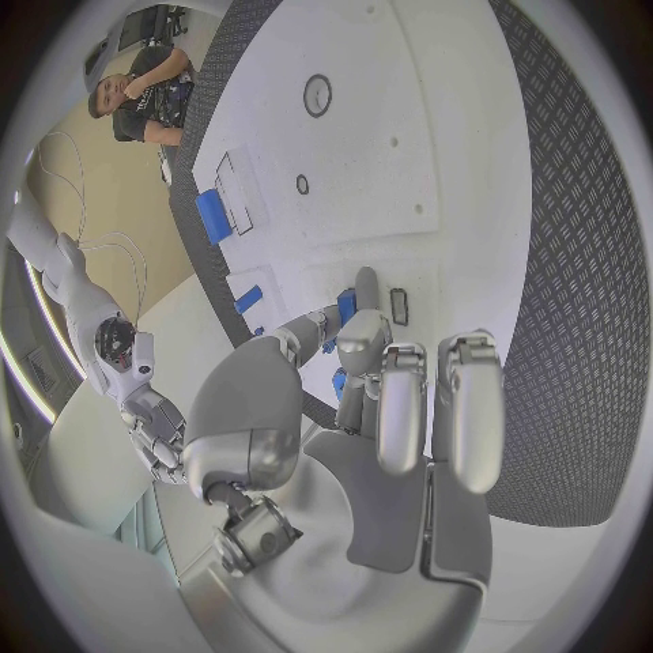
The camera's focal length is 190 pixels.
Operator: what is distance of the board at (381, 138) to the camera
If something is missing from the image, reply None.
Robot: Roughly 7.0 cm.
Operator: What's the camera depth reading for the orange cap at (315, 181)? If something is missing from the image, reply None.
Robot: None
